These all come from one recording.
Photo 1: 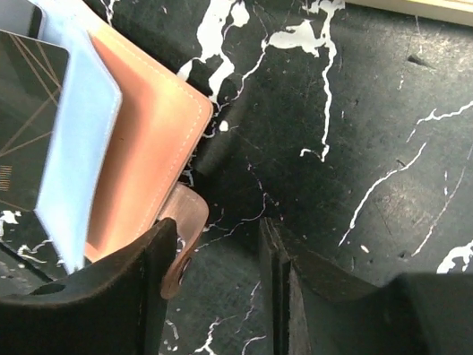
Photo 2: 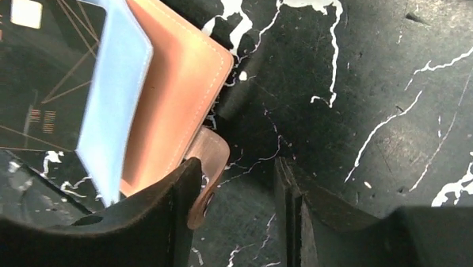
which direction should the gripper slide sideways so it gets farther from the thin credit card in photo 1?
right

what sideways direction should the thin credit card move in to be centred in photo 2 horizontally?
right

